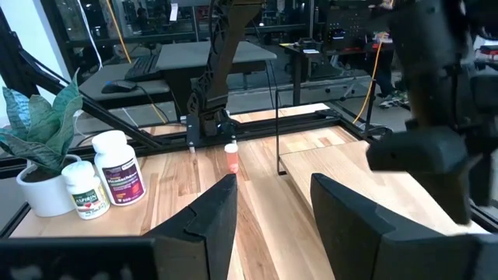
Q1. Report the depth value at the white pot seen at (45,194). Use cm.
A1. 42.8 cm.

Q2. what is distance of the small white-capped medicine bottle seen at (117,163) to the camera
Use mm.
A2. 423 mm.

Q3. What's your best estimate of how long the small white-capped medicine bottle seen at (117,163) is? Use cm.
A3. 13.7 cm.

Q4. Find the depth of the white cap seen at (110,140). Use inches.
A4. 16.6 in.

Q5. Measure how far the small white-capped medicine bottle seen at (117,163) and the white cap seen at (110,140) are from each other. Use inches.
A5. 1.6 in.

